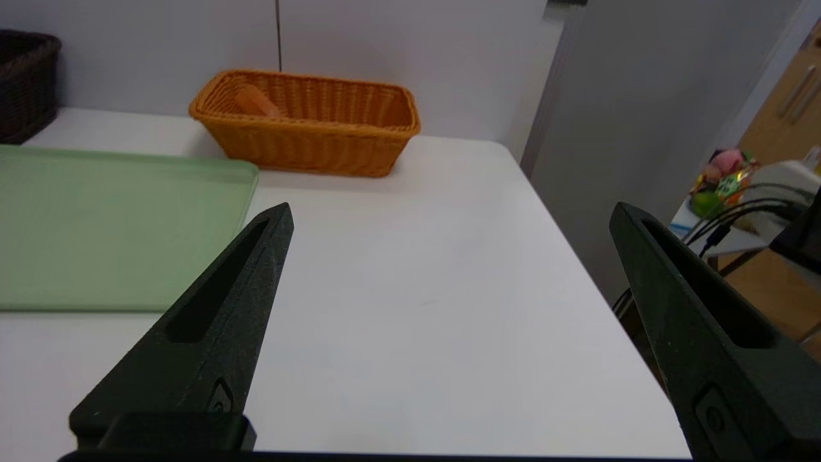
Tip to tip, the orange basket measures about 0.271 metres.
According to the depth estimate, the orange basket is 0.543 metres from the camera.
